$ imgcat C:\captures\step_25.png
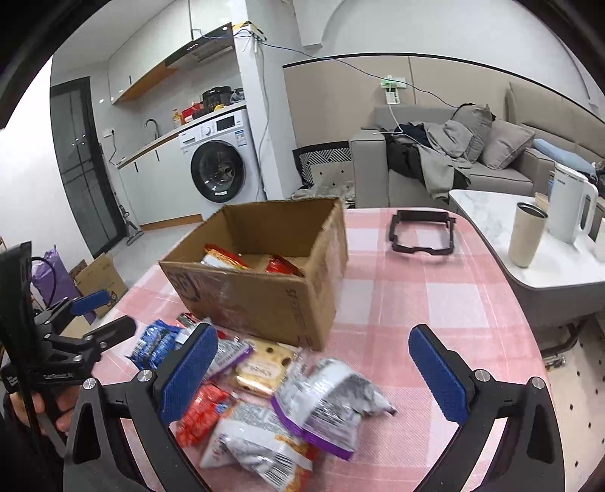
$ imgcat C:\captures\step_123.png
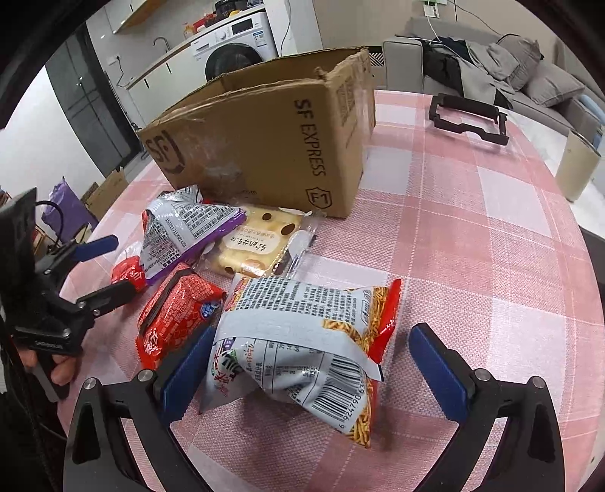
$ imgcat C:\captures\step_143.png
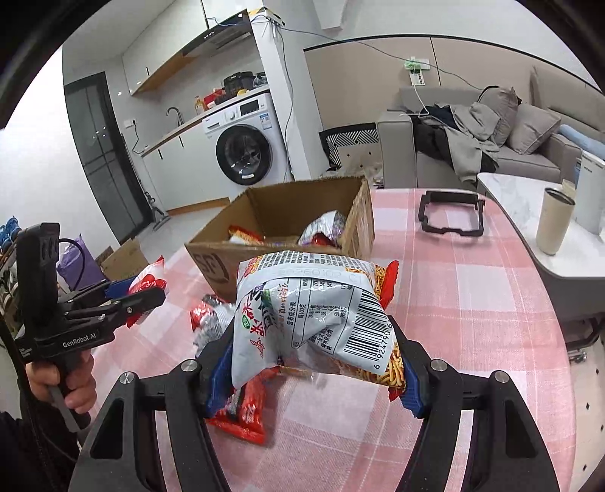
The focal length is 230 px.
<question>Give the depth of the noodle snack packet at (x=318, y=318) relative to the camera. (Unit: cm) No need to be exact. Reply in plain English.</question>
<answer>I'd estimate 8 centimeters.</answer>
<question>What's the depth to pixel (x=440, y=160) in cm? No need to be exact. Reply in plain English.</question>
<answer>Pixel (x=440, y=160) sits about 109 centimeters away.</answer>
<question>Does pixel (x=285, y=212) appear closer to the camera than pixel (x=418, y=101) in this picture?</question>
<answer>yep</answer>
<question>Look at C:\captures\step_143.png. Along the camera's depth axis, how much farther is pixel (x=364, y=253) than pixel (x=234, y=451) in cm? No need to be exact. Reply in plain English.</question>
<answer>It's 11 centimeters deeper.</answer>
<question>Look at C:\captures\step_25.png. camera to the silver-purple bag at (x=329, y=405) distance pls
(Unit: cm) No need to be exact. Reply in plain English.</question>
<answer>Close to 15 centimeters.</answer>
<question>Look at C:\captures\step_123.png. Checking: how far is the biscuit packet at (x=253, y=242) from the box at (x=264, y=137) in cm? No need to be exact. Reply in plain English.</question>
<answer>Roughly 7 centimeters.</answer>
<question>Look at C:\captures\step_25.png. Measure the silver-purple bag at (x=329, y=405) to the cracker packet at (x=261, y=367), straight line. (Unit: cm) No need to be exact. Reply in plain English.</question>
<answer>9 centimeters</answer>
